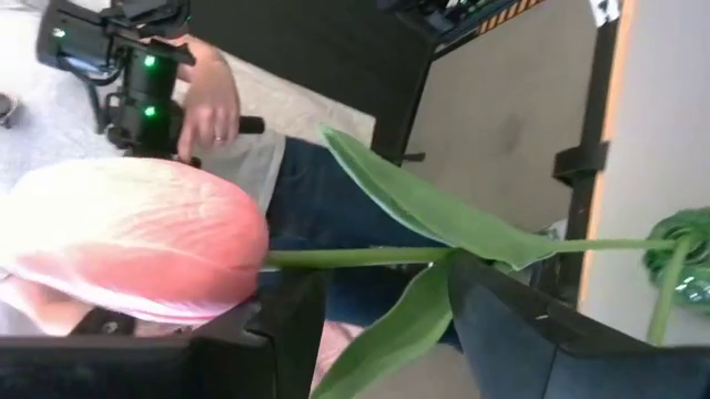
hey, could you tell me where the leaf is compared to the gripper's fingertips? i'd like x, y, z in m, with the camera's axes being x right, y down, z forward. (-0.001, 0.021, 0.000)
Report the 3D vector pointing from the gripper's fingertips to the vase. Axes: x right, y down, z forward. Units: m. (0.168, 0.007, 0.082)
